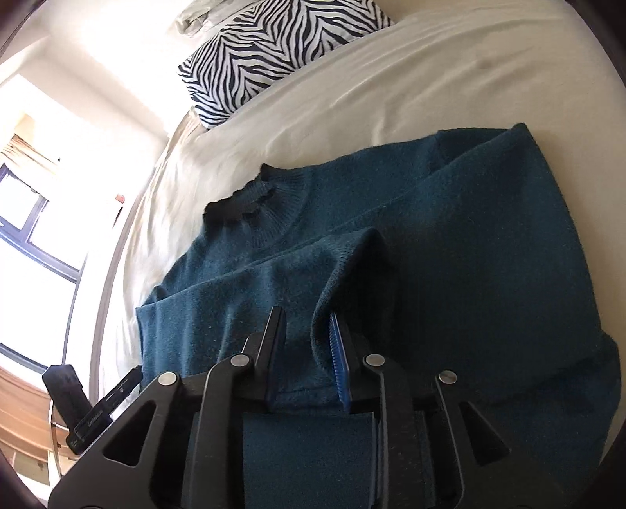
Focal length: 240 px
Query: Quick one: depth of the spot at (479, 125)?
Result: 0.139 m
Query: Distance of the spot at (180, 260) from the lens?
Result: 0.288 m
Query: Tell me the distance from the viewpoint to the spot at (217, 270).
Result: 0.240 m
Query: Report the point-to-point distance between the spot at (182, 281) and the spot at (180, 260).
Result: 0.031 m
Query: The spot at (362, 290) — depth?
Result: 0.133 m
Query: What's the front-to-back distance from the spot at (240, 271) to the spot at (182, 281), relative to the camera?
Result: 0.068 m
